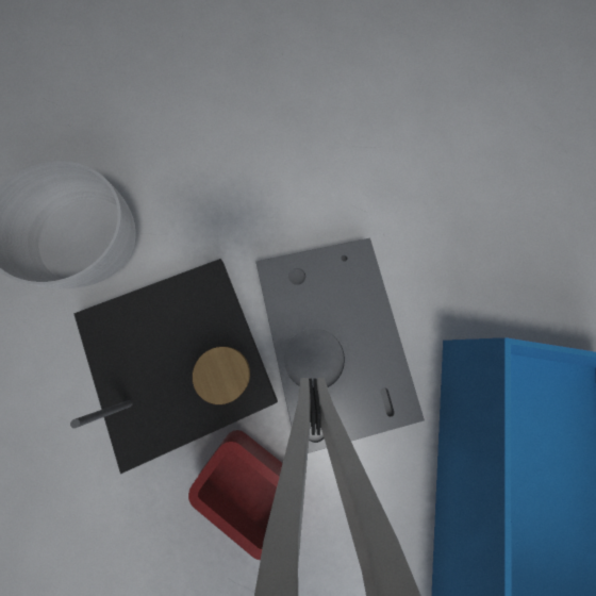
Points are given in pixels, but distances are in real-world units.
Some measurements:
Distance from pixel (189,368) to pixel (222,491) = 4.1 inches
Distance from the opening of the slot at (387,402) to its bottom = 0.2 inches
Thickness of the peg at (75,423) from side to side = 0.2 inches
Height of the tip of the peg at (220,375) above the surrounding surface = 0.4 inches
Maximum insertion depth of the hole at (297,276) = 0.2 inches
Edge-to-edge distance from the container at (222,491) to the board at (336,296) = 0.6 inches
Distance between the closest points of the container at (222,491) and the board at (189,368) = 0.3 inches
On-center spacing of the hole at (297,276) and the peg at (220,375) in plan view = 4.3 inches
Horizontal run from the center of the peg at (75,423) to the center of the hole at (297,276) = 7.0 inches
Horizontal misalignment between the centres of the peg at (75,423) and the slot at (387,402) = 8.6 inches
